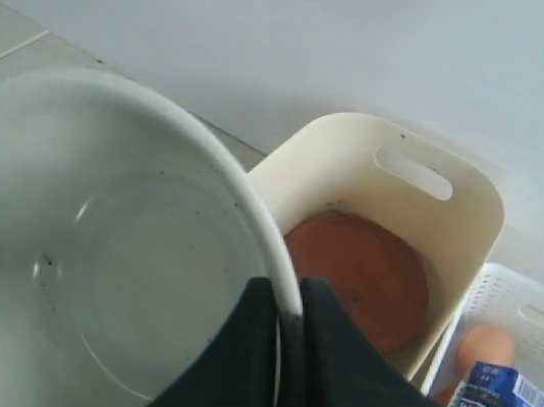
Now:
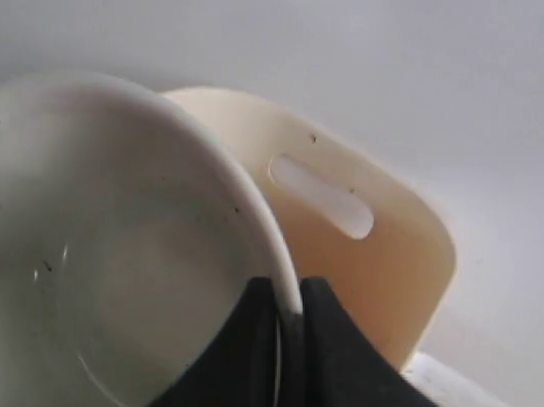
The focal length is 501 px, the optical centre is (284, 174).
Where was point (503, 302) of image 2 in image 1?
out of view
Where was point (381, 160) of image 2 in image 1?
[451, 145]
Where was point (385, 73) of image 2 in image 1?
[444, 95]
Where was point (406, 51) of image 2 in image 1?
[455, 82]
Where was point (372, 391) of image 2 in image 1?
on the gripper
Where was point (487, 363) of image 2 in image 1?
out of view
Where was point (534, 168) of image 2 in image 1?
out of view
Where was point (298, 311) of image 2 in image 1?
on the gripper
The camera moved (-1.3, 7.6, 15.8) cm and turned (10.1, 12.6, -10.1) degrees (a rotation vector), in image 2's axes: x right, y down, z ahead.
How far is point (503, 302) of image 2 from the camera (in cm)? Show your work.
In image 1: out of view, so can't triangulate
Estimated depth ~ 27.3 cm
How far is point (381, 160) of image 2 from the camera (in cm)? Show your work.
In image 1: (451, 145)
Lens distortion: small
Without the rotation = (451, 145) rotated by (-10.1, -12.6, 10.1) degrees = (331, 252)
Disparity in y = 252 - 160 = 92 px
Pixels from centre = 252 - 174 = 78 px
Depth = (focal length * move down - pixels from centre * move ahead) / disparity = (501 * 7.6 - 78 * 15.8) / 92 = (3807.6 - 1232.4) / 92 = 2575.2 / 92 = 28.0 cm
